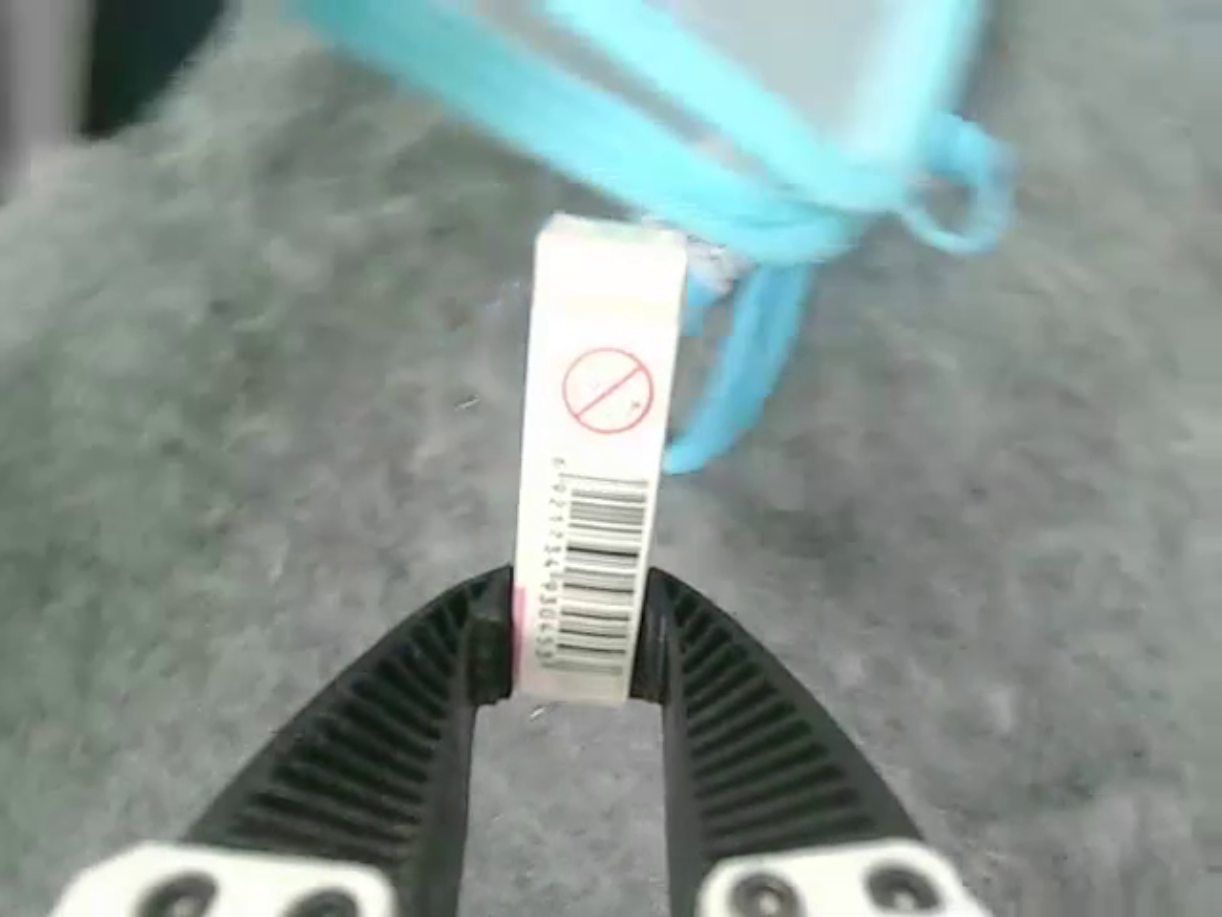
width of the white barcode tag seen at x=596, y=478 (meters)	0.017
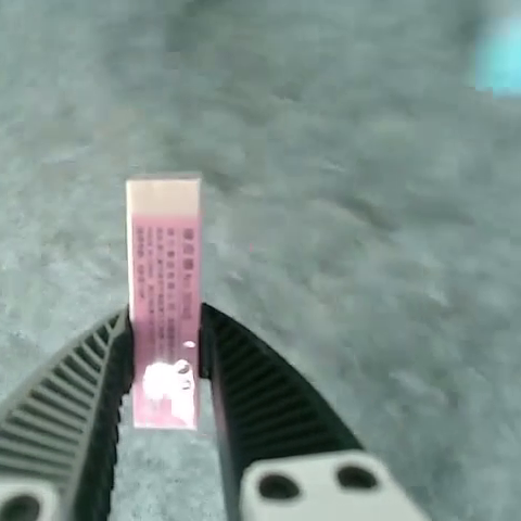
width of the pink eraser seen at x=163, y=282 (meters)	0.018
